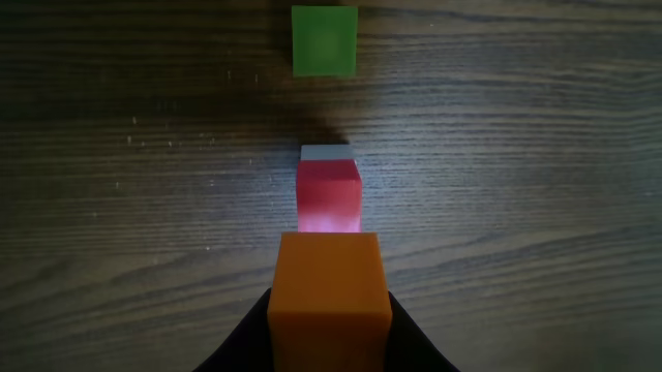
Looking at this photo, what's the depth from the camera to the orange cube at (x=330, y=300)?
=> 74 mm
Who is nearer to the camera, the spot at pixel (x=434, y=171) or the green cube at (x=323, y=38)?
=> the green cube at (x=323, y=38)
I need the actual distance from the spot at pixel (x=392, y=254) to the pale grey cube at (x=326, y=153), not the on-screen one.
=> 80 mm
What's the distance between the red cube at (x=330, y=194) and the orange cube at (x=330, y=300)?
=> 60 mm
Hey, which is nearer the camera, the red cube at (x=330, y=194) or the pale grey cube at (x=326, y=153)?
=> the red cube
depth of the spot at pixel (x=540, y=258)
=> 209 mm
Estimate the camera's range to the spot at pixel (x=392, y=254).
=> 203 mm
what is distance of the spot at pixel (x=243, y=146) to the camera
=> 174 mm
